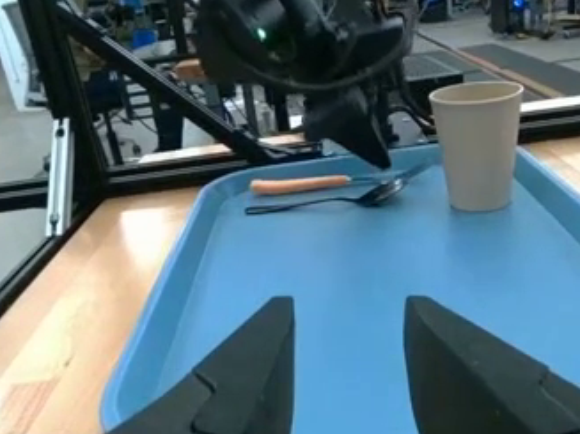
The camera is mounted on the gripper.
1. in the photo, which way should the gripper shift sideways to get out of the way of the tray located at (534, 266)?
Left
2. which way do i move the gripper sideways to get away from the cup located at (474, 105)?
Left
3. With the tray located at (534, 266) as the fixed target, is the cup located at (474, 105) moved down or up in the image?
Down
